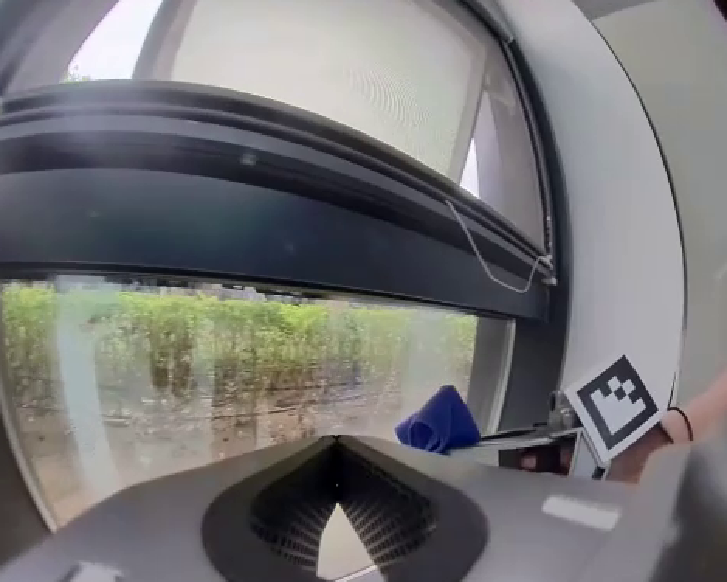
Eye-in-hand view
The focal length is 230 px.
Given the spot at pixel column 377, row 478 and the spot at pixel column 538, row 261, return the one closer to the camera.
the spot at pixel column 377, row 478

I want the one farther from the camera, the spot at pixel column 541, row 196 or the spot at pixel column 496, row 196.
the spot at pixel column 496, row 196

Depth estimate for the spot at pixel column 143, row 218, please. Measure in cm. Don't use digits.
eleven centimetres

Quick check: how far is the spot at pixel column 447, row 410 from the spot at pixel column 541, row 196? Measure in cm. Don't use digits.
fifty-two centimetres

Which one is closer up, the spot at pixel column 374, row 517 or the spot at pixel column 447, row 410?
the spot at pixel column 374, row 517

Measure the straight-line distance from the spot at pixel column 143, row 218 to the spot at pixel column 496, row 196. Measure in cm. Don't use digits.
seventy-one centimetres

